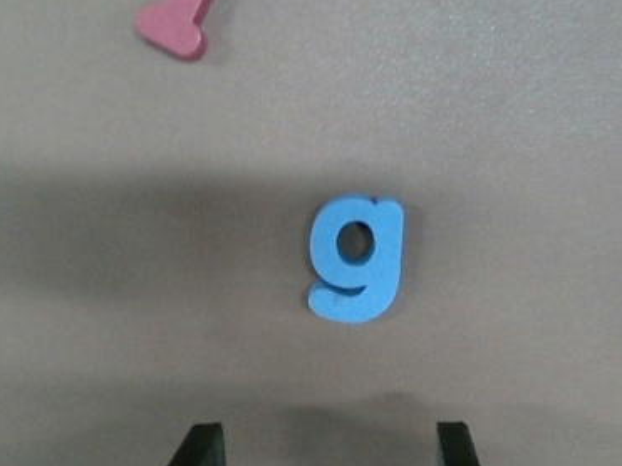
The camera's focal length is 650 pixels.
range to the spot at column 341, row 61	6.4 inches
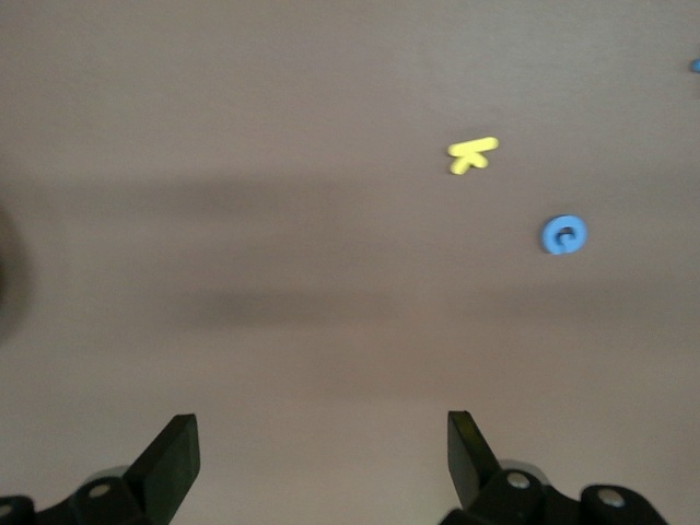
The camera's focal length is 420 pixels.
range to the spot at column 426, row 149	12.6 inches
